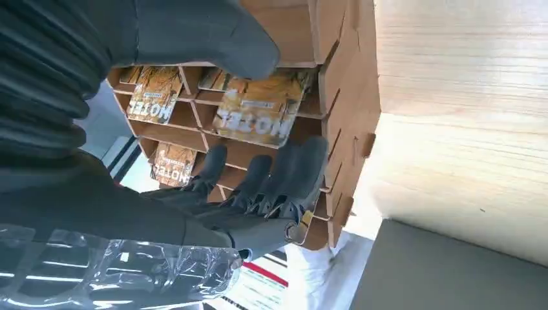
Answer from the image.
Which of the spot at pixel (167, 183) and the spot at pixel (324, 88) is at the greater distance from the camera? -> the spot at pixel (167, 183)
Which of the spot at pixel (161, 139) and the spot at pixel (318, 152) is at the greater distance from the camera? -> the spot at pixel (161, 139)
Which of the spot at pixel (189, 168) and the spot at pixel (161, 97) is at the greater distance from the camera? -> the spot at pixel (189, 168)
What is the distance between the camera and the spot at pixel (209, 70)? -> ~21.4 cm
Could you work out the distance between the spot at pixel (161, 139) and the spot at pixel (161, 97)? -> ~5.6 cm
Let me check the distance from the spot at pixel (324, 88) to the spot at pixel (189, 168). -> ~16.9 cm
What's the as-the-crow-flies distance from the spot at pixel (167, 183) to the spot at pixel (318, 152)? -> ~18.1 cm
